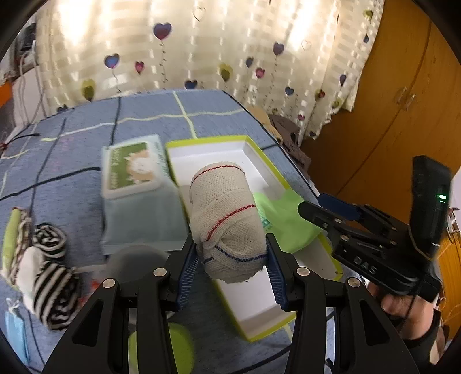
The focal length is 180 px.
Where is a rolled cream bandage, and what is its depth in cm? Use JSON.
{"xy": [228, 221], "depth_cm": 9.9}
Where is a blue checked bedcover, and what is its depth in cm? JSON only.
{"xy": [86, 138], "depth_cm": 26.7}
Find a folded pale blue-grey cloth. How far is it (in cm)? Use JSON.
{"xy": [144, 221], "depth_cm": 15.0}
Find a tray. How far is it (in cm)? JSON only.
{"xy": [202, 155], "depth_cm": 29.7}
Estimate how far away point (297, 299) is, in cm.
6.2
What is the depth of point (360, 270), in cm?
9.4
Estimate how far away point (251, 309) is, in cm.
16.6
